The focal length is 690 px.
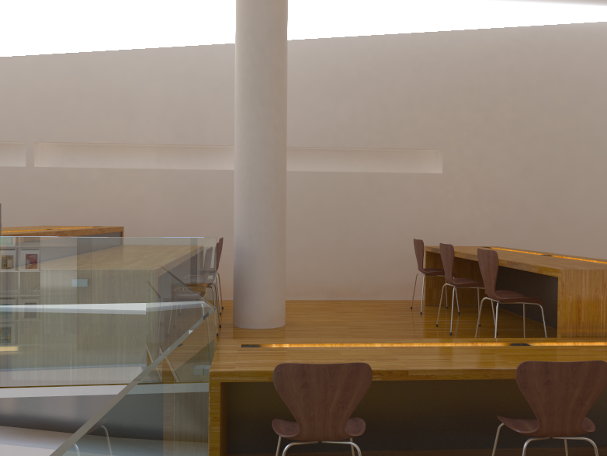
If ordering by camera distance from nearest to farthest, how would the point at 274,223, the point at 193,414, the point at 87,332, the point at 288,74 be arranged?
the point at 193,414
the point at 87,332
the point at 274,223
the point at 288,74

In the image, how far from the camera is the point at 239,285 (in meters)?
5.52

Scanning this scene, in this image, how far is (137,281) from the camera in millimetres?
3624

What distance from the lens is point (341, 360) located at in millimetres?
3164

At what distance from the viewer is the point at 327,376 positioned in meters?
2.66

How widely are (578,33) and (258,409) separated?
5954mm

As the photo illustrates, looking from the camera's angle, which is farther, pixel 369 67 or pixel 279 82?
pixel 369 67

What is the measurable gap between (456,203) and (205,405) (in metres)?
4.82

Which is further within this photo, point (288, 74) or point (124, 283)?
point (288, 74)

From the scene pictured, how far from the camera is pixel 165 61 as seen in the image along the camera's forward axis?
23.8 feet

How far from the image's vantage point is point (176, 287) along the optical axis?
12.0 ft

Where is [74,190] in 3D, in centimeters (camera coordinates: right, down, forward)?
(-239, -39, 722)

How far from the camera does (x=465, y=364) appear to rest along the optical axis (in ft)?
10.1

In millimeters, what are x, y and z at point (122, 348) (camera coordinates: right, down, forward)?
(-948, 630, 3618)

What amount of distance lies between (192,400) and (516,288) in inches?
168

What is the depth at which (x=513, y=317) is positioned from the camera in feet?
20.4

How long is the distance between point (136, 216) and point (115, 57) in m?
1.67

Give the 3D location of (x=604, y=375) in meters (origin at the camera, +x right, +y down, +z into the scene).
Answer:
(1.21, 0.60, 2.75)

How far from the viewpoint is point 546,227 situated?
756cm

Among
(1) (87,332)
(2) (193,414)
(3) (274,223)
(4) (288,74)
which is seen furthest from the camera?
(4) (288,74)

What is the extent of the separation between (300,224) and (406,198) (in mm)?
1191

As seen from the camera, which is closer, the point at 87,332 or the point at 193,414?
the point at 193,414

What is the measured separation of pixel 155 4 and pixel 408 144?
3.09 meters
